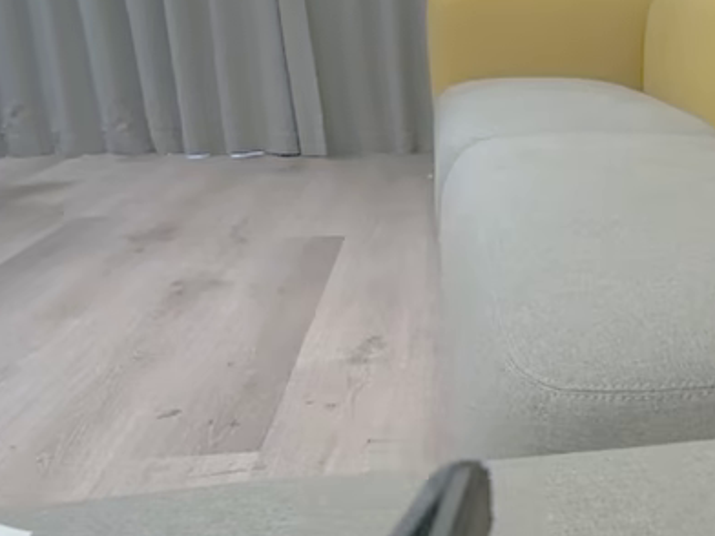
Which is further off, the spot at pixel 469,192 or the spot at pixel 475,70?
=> The spot at pixel 475,70.
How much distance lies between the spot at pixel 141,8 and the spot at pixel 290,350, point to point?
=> Approximately 2.40 m.
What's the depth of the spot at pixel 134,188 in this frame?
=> Approximately 3.20 m.
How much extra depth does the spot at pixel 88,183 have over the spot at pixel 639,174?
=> Approximately 2.26 m.
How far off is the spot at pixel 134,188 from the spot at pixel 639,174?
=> Approximately 2.33 m.
